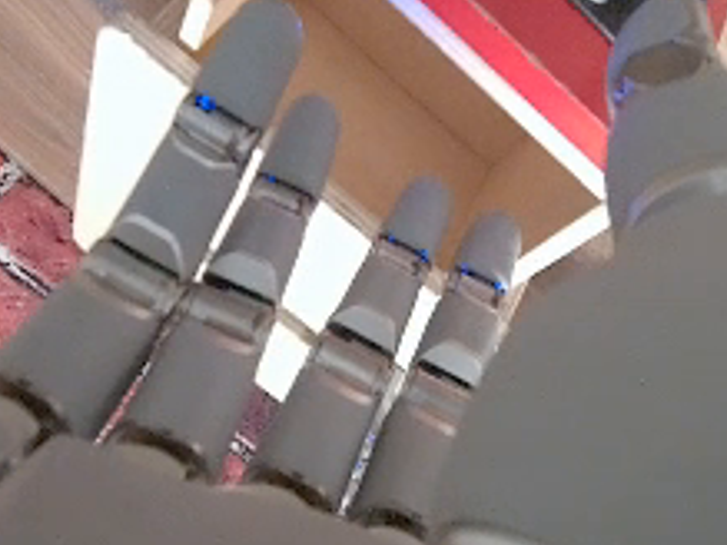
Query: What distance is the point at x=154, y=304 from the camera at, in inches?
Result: 4.2in.
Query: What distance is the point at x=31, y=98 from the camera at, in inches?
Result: 19.6in.
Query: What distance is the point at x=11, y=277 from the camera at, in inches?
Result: 22.7in.
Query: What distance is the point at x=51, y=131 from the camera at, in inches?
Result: 20.5in.
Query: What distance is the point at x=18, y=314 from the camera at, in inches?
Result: 22.7in.
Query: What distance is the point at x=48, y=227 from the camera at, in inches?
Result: 23.4in.
